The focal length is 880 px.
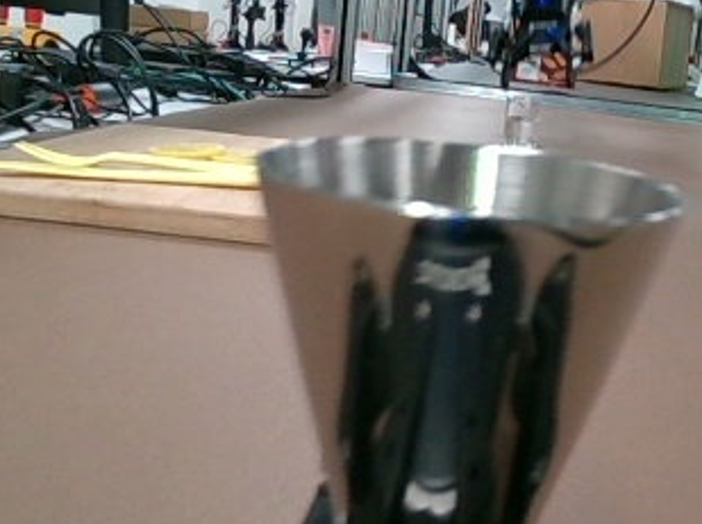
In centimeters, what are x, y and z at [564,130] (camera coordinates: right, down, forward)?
(32.8, -20.2, 131.1)

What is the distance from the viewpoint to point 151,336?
1.203 feet

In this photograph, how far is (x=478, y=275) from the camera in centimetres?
8.4

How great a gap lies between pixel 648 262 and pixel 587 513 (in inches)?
7.09

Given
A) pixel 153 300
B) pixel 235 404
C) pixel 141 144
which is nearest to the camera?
pixel 235 404

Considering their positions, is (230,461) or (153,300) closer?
(230,461)

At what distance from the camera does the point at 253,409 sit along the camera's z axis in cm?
30.9

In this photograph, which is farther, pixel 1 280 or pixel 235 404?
pixel 1 280

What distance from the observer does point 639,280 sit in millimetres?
91

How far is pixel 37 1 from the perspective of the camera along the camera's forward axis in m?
1.30

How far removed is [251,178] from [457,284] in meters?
0.52

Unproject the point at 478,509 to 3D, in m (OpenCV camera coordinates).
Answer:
(0.014, 0.027, 0.097)

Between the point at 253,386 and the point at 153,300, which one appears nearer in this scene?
the point at 253,386

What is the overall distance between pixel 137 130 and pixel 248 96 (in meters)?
0.63

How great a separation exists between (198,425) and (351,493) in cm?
20.0

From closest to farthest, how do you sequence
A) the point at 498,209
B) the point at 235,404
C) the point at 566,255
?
the point at 566,255
the point at 498,209
the point at 235,404

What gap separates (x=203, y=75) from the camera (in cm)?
136.9

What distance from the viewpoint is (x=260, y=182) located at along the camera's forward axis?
3.99 inches

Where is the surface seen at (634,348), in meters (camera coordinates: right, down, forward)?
(0.129, 0.039, 0.389)

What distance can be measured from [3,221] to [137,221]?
0.248 ft

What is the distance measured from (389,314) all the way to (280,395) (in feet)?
0.78

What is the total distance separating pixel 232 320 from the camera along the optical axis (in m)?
0.39

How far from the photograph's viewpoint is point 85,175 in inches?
22.55
